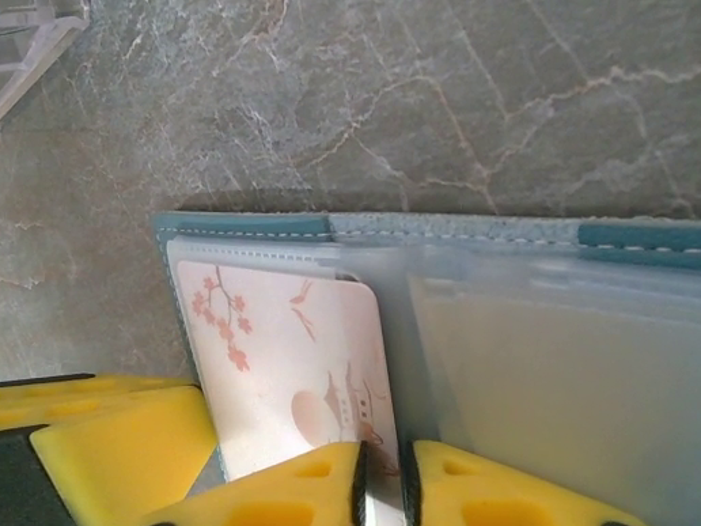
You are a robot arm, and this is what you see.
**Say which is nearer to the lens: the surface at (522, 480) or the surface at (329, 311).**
surface at (522, 480)

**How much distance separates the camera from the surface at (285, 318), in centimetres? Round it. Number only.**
10

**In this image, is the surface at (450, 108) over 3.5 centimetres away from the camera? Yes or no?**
Yes

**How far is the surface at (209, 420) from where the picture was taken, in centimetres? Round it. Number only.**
13

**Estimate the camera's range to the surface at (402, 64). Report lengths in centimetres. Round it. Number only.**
8

